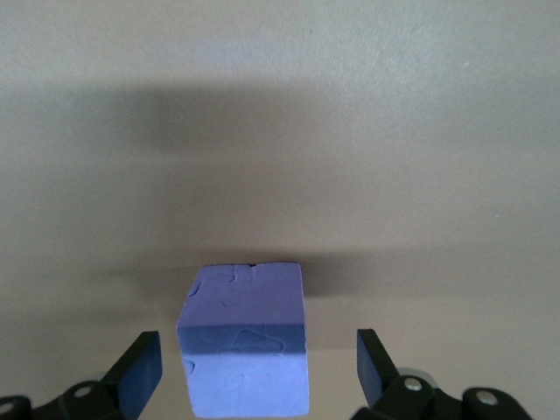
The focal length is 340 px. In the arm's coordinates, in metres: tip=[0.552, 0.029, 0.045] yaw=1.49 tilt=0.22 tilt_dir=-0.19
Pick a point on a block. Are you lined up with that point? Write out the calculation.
Block: pixel (246, 350)
Going straight down, the gripper lands at: (259, 334)
Error right in the image ≈ -0.004 m
Error up in the image ≈ 0.009 m, ignoring height (the point only appears below the landing spot because of the viewpoint)
Image right, in the arm's axes = (cos(yaw), sin(yaw)) = (cos(1.49), sin(1.49)) = (0.081, 0.997)
Image up, in the arm's axes = (-sin(yaw), cos(yaw)) = (-0.997, 0.081)
Move = error right × image right + error up × image up = -0.004 × (0.081, 0.997) + 0.009 × (-0.997, 0.081) = (-0.009, -0.003) m
Target = tip + move = (0.552, 0.029) + (-0.009, -0.003) = (0.543, 0.026) m
Distance to move = √((-0.009)² + (-0.003)²) = 0.009 m
Lined up (within 0.02 m)? 0.009 < 0.02, so yes
